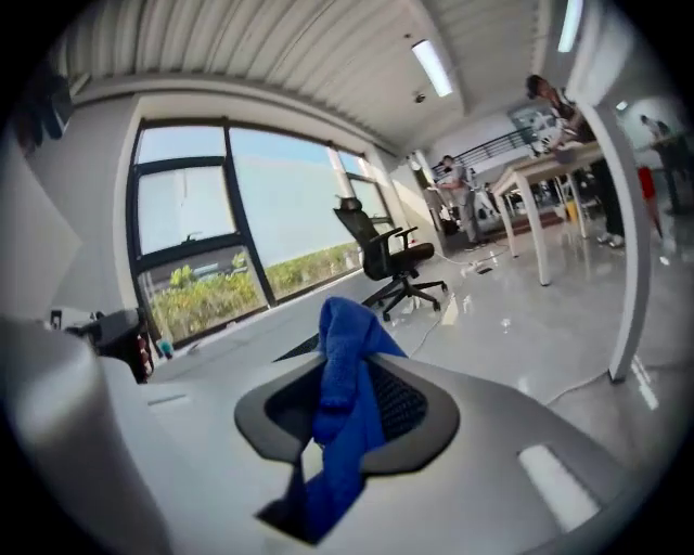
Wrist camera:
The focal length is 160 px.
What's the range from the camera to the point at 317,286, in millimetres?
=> 1626 millimetres
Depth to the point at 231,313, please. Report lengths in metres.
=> 1.072 metres
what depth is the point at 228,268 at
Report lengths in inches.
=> 44.2 inches
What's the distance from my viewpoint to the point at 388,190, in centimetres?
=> 283.4 centimetres
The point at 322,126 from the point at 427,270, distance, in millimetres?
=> 2624 millimetres
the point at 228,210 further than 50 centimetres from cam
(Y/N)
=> Y
